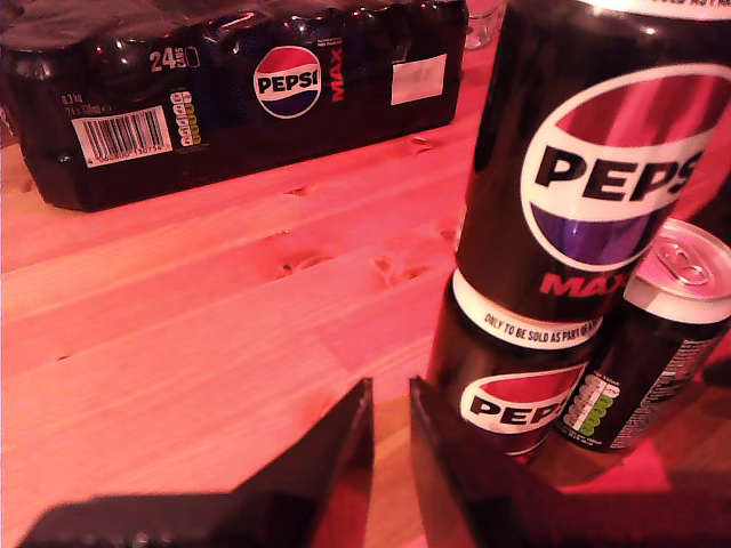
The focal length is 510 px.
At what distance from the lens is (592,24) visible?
0.12m

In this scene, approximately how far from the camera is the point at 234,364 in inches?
11.85

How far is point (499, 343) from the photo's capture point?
7.66 inches

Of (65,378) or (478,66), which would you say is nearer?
(65,378)

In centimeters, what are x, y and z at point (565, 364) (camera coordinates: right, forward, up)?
(7.2, 19.5, -3.2)

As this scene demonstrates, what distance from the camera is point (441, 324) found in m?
0.22

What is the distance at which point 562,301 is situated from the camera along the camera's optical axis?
172mm

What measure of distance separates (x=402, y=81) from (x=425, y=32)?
4.5 cm

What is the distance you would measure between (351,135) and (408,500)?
33.5 centimetres

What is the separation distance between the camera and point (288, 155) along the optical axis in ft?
1.50

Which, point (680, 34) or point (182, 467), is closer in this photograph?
point (680, 34)

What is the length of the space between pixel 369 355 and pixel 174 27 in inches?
10.37

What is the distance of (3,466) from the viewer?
24.8cm

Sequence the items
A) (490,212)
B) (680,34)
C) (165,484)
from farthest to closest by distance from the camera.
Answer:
(165,484)
(490,212)
(680,34)

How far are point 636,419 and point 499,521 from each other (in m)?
0.22

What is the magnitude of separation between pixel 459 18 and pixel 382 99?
0.10 metres

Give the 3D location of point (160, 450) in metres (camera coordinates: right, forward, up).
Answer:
(-0.107, 0.260, -0.085)

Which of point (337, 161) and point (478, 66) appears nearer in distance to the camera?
point (337, 161)

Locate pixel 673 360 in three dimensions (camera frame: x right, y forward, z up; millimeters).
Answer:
(125, 216, -33)

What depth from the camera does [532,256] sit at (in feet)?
0.54

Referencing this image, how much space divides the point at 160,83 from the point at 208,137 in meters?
0.05

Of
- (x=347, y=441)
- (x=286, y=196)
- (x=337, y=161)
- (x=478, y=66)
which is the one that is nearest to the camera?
(x=347, y=441)

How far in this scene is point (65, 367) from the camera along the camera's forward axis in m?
0.29
